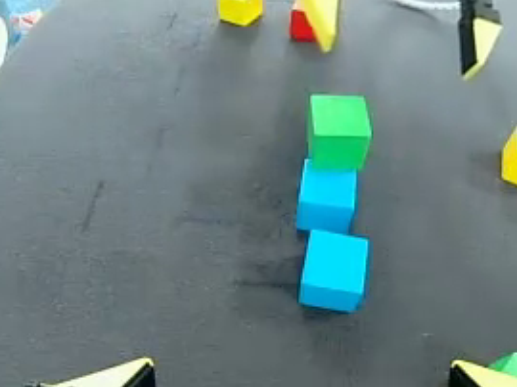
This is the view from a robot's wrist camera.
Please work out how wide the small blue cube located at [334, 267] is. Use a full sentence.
The real-world width of the small blue cube located at [334, 267] is close to 3.2 cm.
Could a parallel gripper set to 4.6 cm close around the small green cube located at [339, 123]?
yes
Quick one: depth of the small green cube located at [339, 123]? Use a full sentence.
From where the picture was taken, the small green cube located at [339, 123] is about 20.7 cm away.
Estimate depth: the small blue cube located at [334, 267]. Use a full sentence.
In this image, the depth of the small blue cube located at [334, 267] is roughly 19.7 cm.
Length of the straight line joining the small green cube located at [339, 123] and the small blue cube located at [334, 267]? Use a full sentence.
distance from the small green cube located at [339, 123] to the small blue cube located at [334, 267] is roughly 7.5 cm
